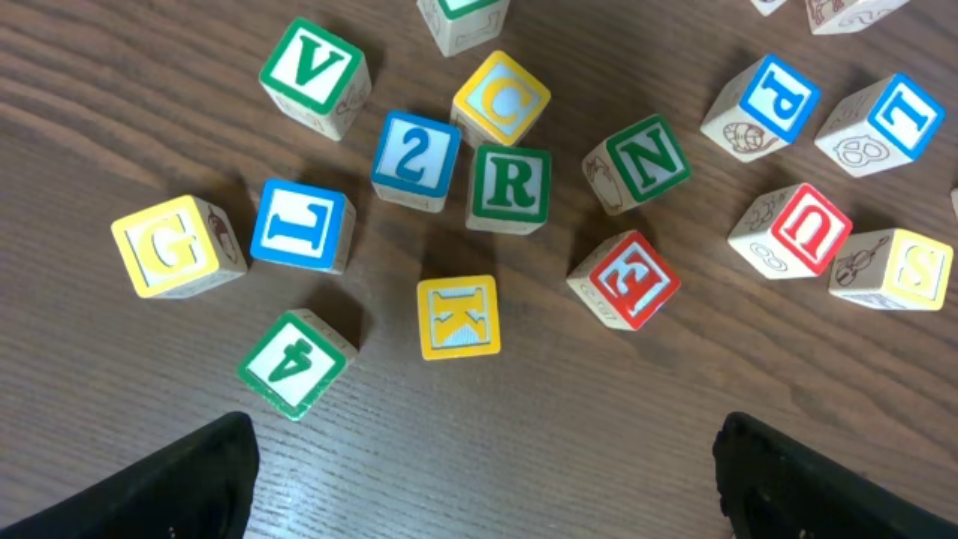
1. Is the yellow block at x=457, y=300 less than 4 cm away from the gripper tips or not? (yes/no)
no
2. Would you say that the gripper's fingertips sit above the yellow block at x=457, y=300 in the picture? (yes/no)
no
